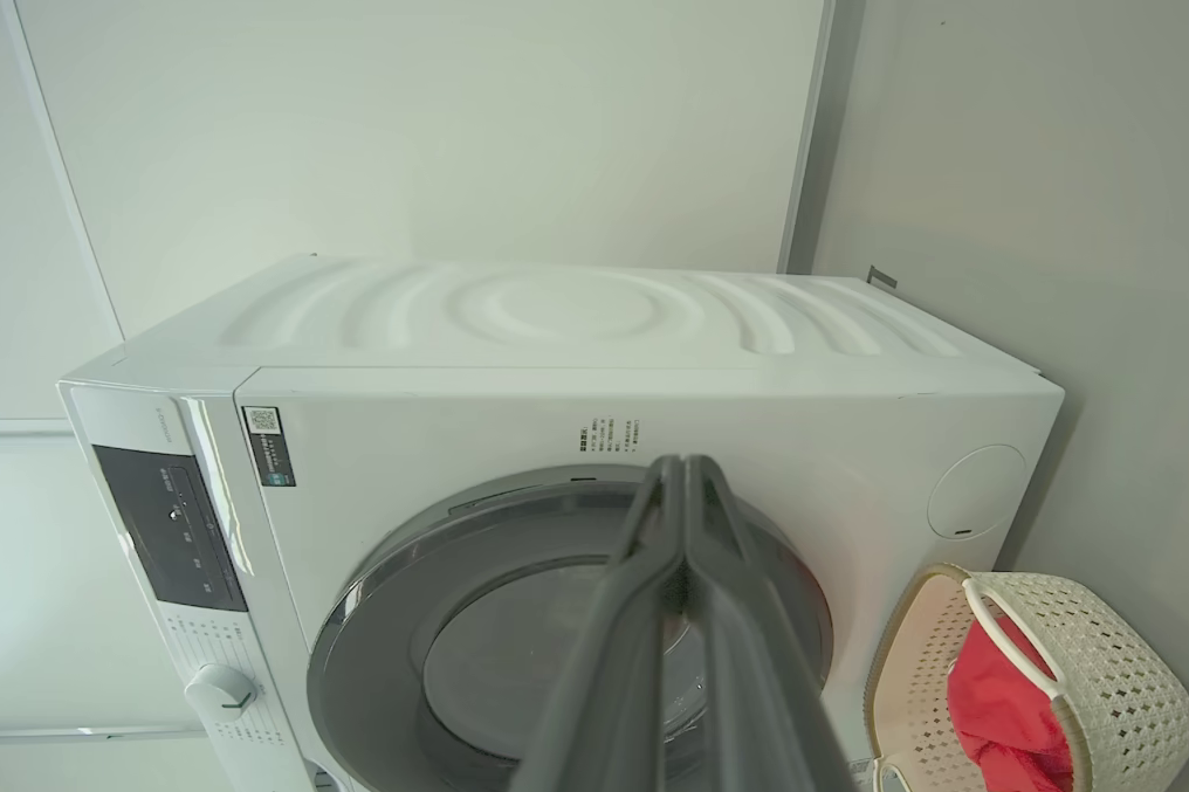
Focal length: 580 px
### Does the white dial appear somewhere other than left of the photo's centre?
no

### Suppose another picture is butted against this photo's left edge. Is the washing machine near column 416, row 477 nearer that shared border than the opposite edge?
yes

